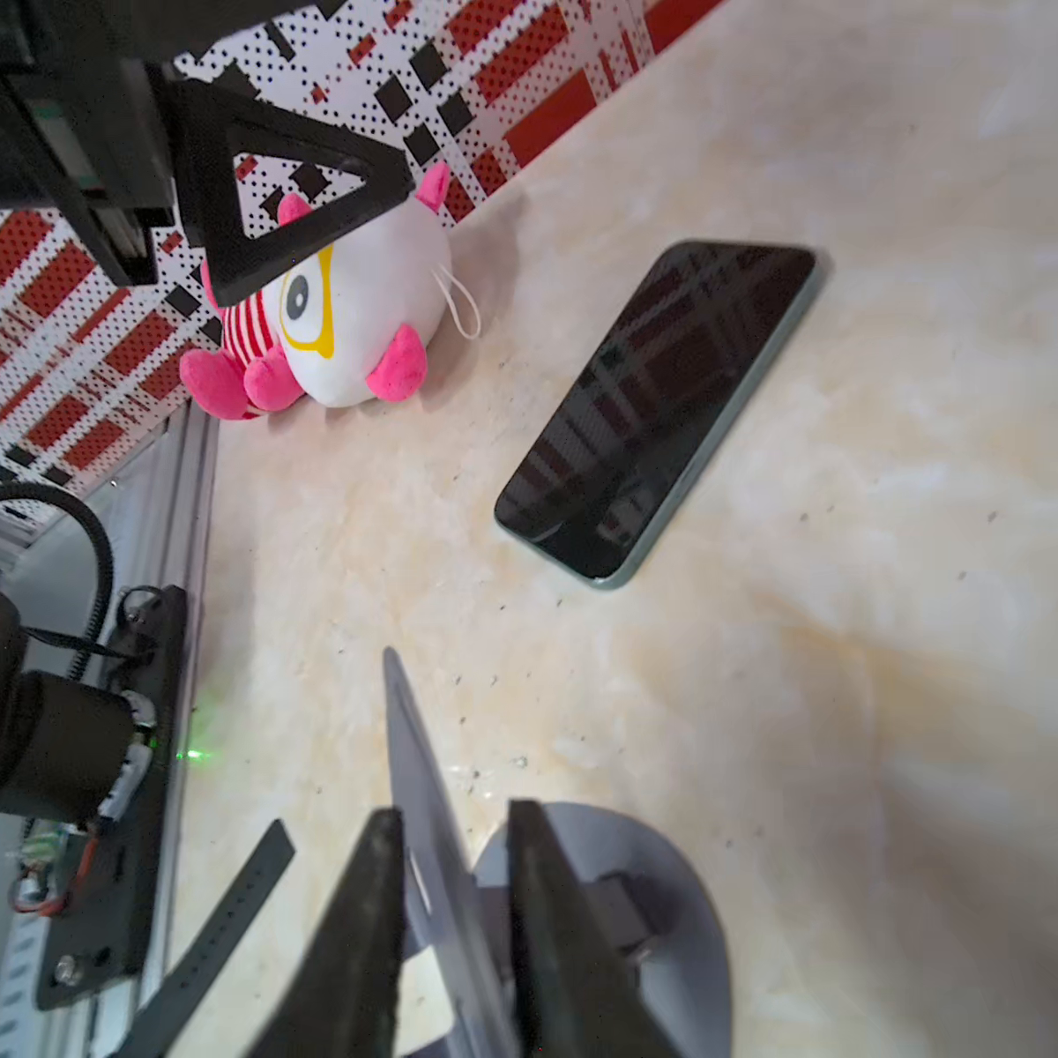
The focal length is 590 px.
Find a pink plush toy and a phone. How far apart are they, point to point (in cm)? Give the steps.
Pink plush toy: at (329, 336), depth ≈ 31.1 cm
Phone: at (622, 450), depth ≈ 23.6 cm
Offset across the image ≈ 14.7 cm
Depth offset = 31.1 - 23.6 = 7.5 cm
Distance = √(offset across the image² + depth offset²) = √(14.7² + 7.5²) = 16.5 cm
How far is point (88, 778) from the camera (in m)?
0.285
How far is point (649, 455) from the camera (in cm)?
22.8
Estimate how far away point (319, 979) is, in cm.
6.5
